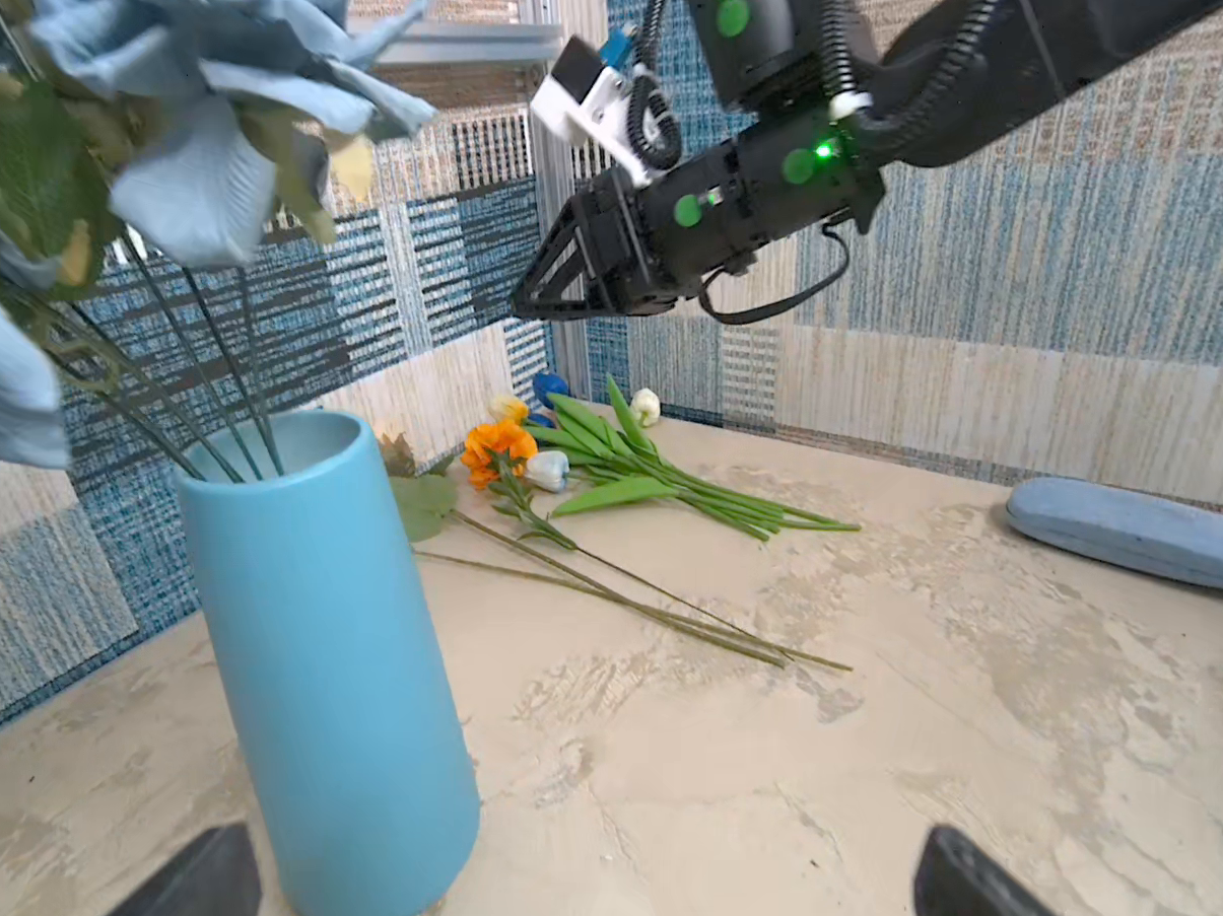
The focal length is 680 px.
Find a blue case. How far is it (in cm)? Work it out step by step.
Location: (1167, 539)
Opposite edges: (1140, 571), (1159, 498)
Size in pixels = √((1159 − 1140)² + (571 − 498)²) = 75 px
True size ≈ 5.4 cm
Distance = focal length × true size / size in pixels = 680 × 5.4 / 75 = 49.0 cm
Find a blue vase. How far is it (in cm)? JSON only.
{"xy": [301, 560], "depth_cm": 24.6}
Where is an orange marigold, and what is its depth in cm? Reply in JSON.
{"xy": [497, 437], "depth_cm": 67.9}
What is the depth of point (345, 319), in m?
0.667
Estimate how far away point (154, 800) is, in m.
0.400
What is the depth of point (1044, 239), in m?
0.568
